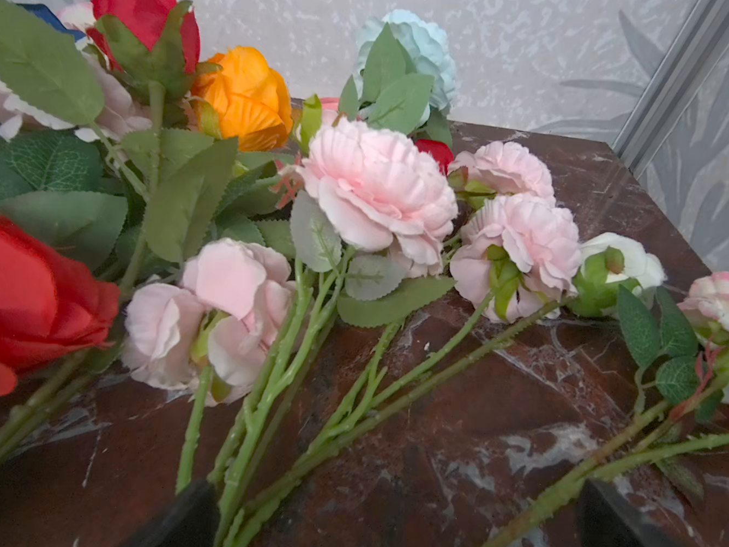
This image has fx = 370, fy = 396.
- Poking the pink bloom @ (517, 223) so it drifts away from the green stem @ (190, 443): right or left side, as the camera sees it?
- Left.
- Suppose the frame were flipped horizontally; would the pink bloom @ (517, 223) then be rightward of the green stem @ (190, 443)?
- No.
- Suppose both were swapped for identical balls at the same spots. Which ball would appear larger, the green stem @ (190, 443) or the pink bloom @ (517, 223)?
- The green stem.
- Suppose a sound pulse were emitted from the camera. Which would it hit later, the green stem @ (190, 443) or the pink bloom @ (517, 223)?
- The pink bloom.
